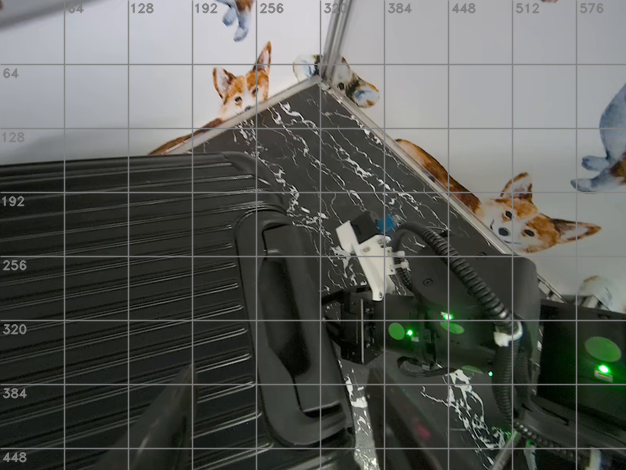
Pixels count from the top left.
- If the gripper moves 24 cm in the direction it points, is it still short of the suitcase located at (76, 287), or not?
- No
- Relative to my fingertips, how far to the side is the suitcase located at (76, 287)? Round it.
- Left: 18 cm
